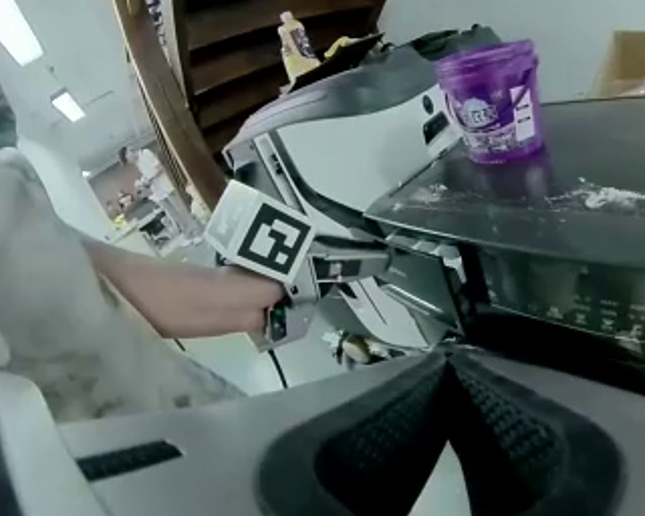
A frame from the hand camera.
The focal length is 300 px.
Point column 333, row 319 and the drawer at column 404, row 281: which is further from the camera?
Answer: My answer is point column 333, row 319.
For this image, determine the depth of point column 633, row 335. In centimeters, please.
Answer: Looks like 20.1 cm.
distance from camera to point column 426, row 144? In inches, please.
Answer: Close to 29.3 in.
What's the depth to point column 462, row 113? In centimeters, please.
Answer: 40.9 cm.
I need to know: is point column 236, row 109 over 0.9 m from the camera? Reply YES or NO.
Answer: YES
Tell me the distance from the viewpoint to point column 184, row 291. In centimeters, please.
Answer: It's 29.9 cm away.
